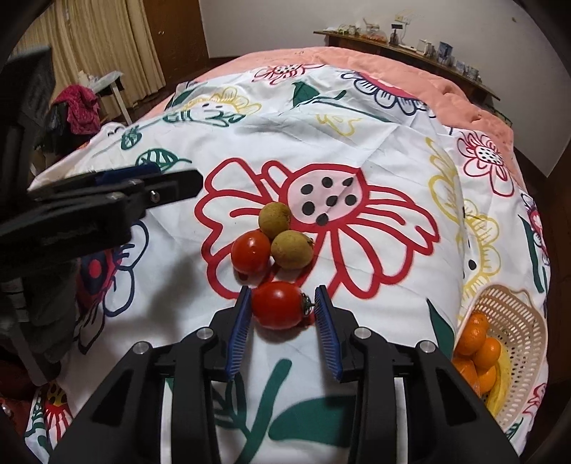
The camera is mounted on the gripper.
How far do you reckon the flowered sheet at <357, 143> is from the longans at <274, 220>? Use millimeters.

I get 141 mm.

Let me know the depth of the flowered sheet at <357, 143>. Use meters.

Roughly 0.218 m.

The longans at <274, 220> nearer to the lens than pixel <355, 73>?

Yep

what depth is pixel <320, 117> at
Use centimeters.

Close to 22.9 cm.

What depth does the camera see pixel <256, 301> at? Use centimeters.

The camera is 11.7 cm from pixel <256, 301>.

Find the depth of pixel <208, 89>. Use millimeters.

Looks like 498 mm.

